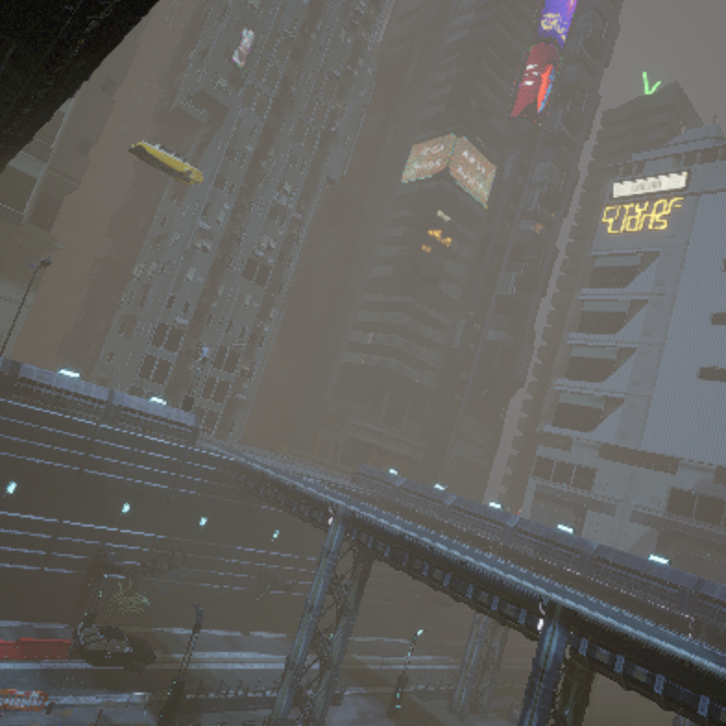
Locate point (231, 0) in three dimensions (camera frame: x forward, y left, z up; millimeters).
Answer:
(56247, 12253, 34144)

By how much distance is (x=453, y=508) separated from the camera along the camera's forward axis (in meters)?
45.2

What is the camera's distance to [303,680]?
3857 cm

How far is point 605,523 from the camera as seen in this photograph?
61742 millimetres

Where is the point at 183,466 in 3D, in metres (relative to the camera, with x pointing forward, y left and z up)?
(40.21, 11.95, -6.97)

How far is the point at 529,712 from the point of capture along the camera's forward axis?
21.3 m

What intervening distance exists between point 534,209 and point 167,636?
6442 centimetres

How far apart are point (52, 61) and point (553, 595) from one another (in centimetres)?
2218

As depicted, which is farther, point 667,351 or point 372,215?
point 372,215

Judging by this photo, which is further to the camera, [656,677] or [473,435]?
[473,435]

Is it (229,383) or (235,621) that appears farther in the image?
(229,383)

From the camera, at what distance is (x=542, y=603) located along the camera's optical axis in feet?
73.3

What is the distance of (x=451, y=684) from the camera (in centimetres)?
4626

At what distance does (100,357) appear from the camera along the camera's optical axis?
60763 millimetres

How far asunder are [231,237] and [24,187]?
17329 mm

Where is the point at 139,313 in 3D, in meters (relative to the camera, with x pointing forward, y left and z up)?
(58.86, 21.80, 4.87)

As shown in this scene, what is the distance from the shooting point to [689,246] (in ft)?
213

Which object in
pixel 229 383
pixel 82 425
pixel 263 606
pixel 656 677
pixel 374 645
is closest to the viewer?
pixel 656 677

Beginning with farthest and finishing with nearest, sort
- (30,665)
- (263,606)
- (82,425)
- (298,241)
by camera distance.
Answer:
(298,241)
(263,606)
(82,425)
(30,665)

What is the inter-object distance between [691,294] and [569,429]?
1996 centimetres

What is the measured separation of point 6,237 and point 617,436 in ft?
205

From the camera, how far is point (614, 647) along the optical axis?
19994mm

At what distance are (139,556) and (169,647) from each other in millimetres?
5894
